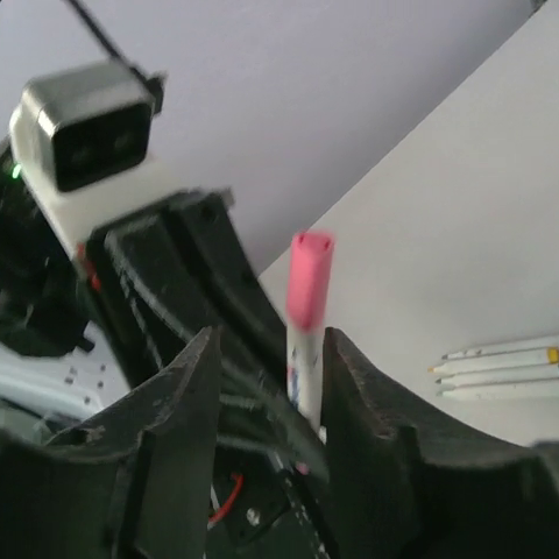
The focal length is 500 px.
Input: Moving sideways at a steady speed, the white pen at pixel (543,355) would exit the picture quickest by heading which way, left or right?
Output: right
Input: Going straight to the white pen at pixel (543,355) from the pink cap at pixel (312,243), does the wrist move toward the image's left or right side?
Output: right
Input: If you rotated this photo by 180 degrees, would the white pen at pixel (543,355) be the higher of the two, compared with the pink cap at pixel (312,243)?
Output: yes
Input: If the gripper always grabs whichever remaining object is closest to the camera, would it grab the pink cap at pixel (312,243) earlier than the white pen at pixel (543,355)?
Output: yes
